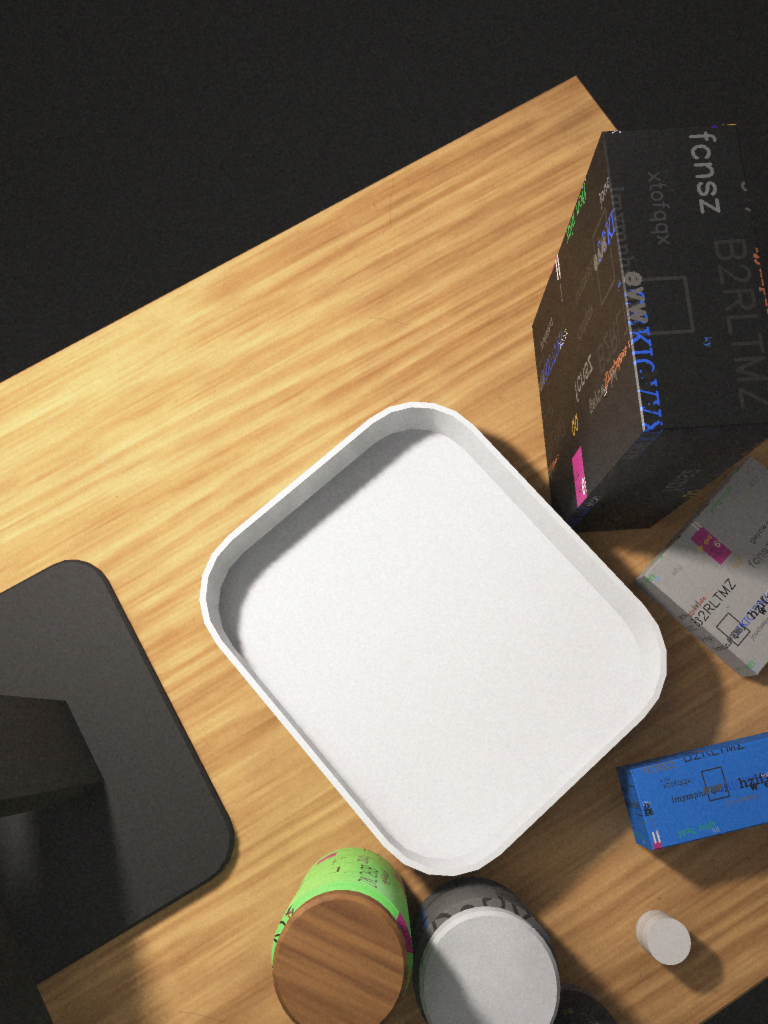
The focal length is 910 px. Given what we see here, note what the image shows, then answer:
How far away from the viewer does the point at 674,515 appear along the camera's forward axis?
0.597 meters

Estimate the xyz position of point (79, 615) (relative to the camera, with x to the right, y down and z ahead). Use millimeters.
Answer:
(-193, 65, 573)

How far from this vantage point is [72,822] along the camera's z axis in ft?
1.784

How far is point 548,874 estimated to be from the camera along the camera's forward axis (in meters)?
0.546

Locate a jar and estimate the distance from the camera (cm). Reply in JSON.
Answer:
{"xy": [482, 957], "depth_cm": 44.7}

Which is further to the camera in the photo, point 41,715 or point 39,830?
point 39,830

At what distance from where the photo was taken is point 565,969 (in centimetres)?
53.3

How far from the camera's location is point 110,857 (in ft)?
1.769

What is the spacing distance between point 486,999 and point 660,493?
27.5 centimetres

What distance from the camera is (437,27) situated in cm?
177.7

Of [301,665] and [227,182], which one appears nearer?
[301,665]

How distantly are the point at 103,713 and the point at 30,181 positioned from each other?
144.8cm

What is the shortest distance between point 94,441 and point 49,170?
132.0 centimetres

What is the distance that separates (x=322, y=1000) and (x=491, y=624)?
0.251 meters

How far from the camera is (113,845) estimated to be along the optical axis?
0.541 metres

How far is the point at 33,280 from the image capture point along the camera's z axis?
65.06 inches

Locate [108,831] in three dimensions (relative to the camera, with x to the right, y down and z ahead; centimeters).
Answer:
(-16.5, 19.1, 54.3)
